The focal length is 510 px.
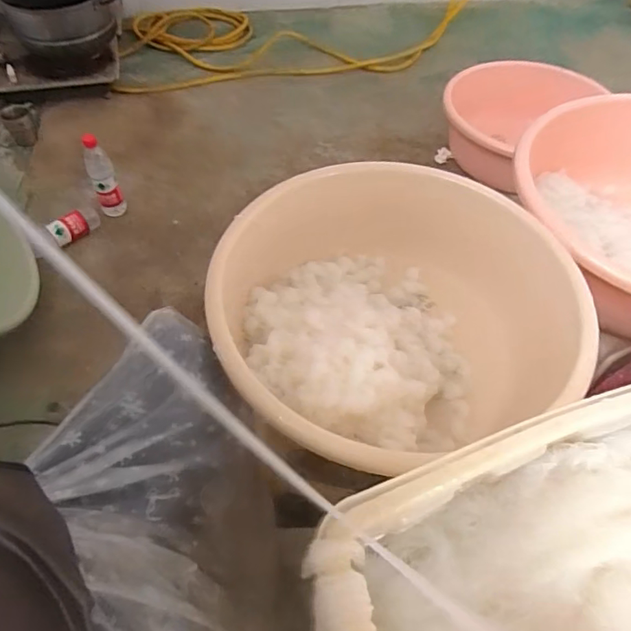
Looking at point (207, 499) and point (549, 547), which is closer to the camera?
point (549, 547)

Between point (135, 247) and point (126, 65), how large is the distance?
100.1 centimetres

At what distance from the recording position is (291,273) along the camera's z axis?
823 mm

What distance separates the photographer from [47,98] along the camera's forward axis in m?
1.585

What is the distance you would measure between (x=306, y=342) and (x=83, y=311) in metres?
0.744

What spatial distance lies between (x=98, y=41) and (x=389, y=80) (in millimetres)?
939

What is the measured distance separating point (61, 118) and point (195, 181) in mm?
573

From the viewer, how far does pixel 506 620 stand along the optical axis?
1.550ft

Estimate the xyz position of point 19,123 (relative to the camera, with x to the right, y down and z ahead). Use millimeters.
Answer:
(-875, -569, 1436)

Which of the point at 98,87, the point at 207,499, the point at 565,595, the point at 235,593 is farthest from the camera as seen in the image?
the point at 98,87

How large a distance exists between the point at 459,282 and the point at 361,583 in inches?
20.65

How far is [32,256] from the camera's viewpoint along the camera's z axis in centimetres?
108.8

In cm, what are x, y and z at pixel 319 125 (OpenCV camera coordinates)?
(0.9, -59.3, 156.0)

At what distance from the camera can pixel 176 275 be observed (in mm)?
1179

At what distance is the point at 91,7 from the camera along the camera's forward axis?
1.452 metres

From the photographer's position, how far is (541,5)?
2.114m

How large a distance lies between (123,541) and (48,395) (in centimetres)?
61.3

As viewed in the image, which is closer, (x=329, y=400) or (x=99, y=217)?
(x=329, y=400)

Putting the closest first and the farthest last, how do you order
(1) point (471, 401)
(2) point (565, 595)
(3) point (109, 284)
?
(2) point (565, 595)
(1) point (471, 401)
(3) point (109, 284)

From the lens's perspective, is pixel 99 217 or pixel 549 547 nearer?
pixel 549 547

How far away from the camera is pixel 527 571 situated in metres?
0.492

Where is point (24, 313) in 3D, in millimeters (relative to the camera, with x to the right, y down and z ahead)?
(-654, -6, 1099)

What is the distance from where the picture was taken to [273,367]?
0.630 metres
